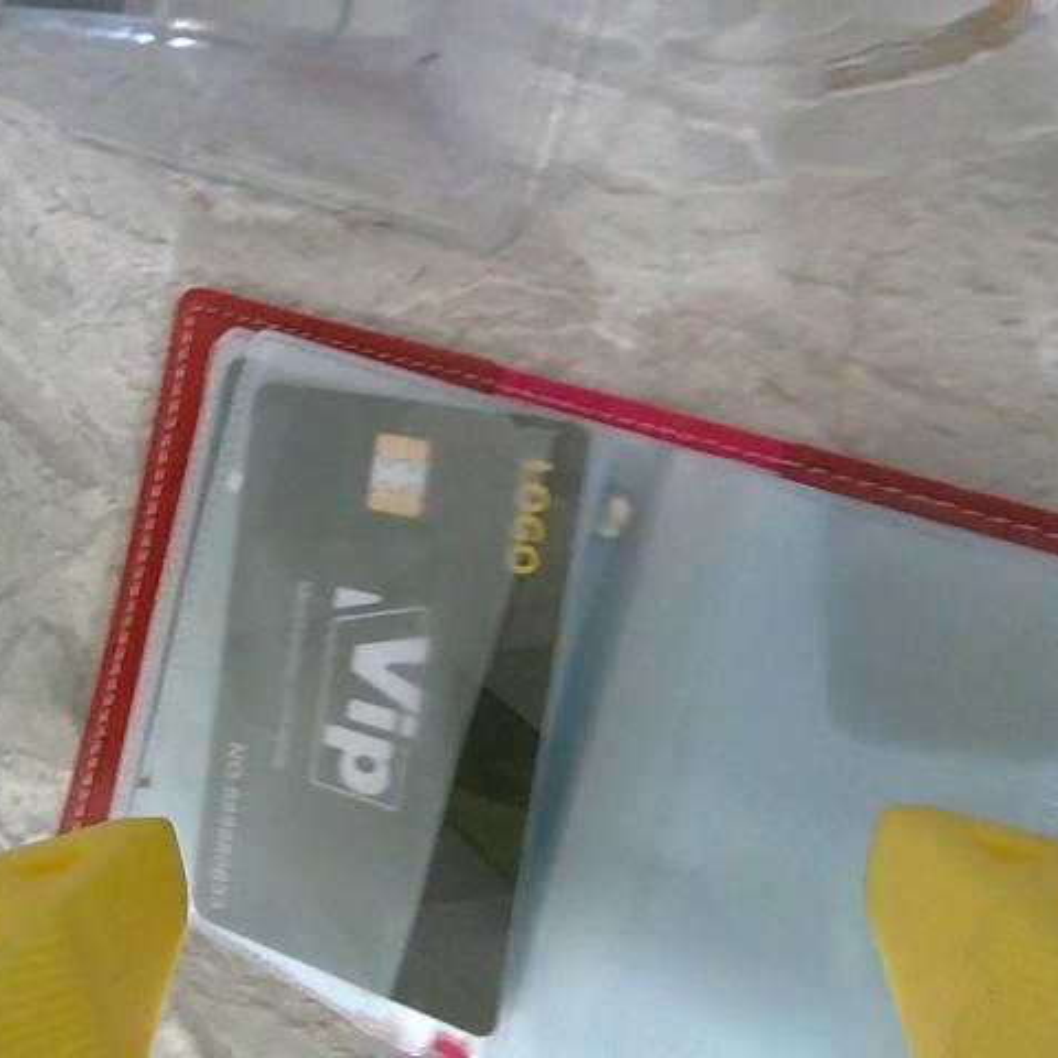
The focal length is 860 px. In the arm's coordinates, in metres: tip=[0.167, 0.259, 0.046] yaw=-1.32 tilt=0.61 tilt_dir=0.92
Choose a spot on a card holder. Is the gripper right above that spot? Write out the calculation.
Card holder: at (801, 838)
Going straight down, the gripper lands at: (600, 793)
Gap right in the image ≈ 0.026 m
Gap up in the image ≈ -0.005 m
Image right, in the arm's axes = (cos(yaw), sin(yaw)) = (cos(-1.32), sin(-1.32)) = (0.248, -0.969)
Image up, in the arm's axes = (-sin(yaw), cos(yaw)) = (0.969, 0.248)
Move = gap right * image right + gap up * image up = 0.026 * (0.248, -0.969) + (-0.005) * (0.969, 0.248) = (0.002, -0.026) m
New position = tip + move = (0.167, 0.259) + (0.002, -0.026) = (0.169, 0.233) m
Distance to move = sqrt(0.002^2 + (-0.026)^2) = 0.026 m
Lined up (within 0.02 m)? 0.026 >= 0.02, so no
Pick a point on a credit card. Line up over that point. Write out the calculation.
Credit card: at (406, 706)
Going straight down, the gripper lands at: (600, 793)
Gap right in the image ≈ -0.027 m
Gap up in the image ≈ 0.011 m
Image right, in the arm's axes = (cos(yaw), sin(yaw)) = (cos(-1.32), sin(-1.32)) = (0.248, -0.969)
Image up, in the arm's axes = (-sin(yaw), cos(yaw)) = (0.969, 0.248)
Move = gap right * image right + gap up * image up = -0.027 * (0.248, -0.969) + 0.011 * (0.969, 0.248) = (0.004, 0.029) m
New position = tip + move = (0.167, 0.259) + (0.004, 0.029) = (0.171, 0.288) m
Distance to move = sqrt(0.004^2 + 0.029^2) = 0.029 m
Lined up before moving (within 0.02 m)? 0.029 >= 0.02, so no
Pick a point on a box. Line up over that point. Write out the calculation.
Box: at (318, 113)
Going straight down, the gripper lands at: (600, 793)
Gap right in the image ≈ -0.046 m
Gap up in the image ≈ 0.106 m
Image right, in the arm's axes = (cos(yaw), sin(yaw)) = (cos(-1.32), sin(-1.32)) = (0.248, -0.969)
Image up, in the arm's axes = (-sin(yaw), cos(yaw)) = (0.969, 0.248)
Move = gap right * image right + gap up * image up = -0.046 * (0.248, -0.969) + 0.106 * (0.969, 0.248) = (0.091, 0.071) m
New position = tip + move = (0.167, 0.259) + (0.091, 0.071) = (0.258, 0.330) m
Distance to move = sqrt(0.091^2 + 0.071^2) = 0.115 m
Lined up before moving (within 0.02 m)? 0.115 >= 0.02, so no
